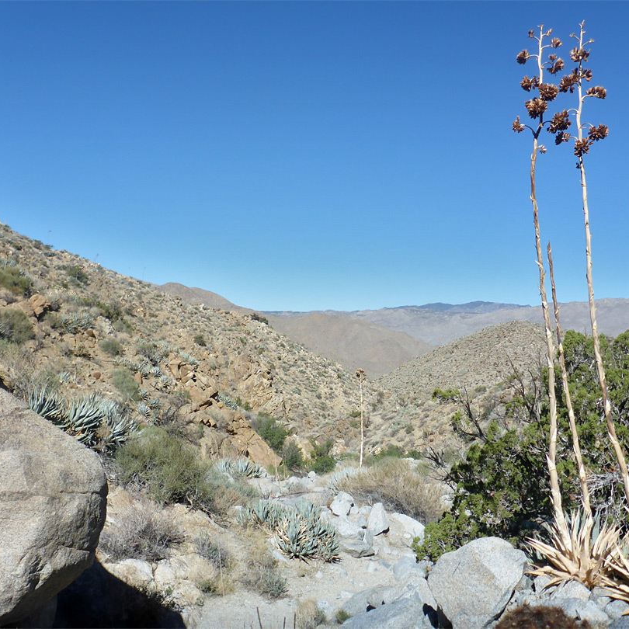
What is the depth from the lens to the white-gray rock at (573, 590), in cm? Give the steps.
Opposite edges: (551, 593), (590, 596)
Physical span across the line of sight ≈ 33.6 cm
Apparent span = √((590 - 551)² + (596 - 593)²) = 39 px
Focal length ≈ 460 px
Distance = focal length × physical span / apparent span = 460 × 33.6 / 39 = 396.3 cm
